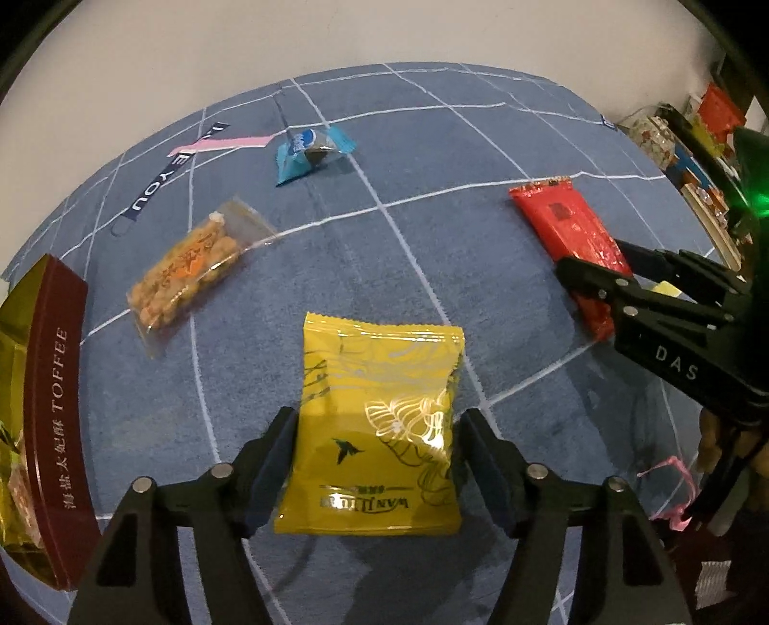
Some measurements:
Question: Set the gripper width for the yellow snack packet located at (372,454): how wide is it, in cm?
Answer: roughly 5.6 cm

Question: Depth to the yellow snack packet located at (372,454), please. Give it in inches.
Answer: It's about 3.8 in away.

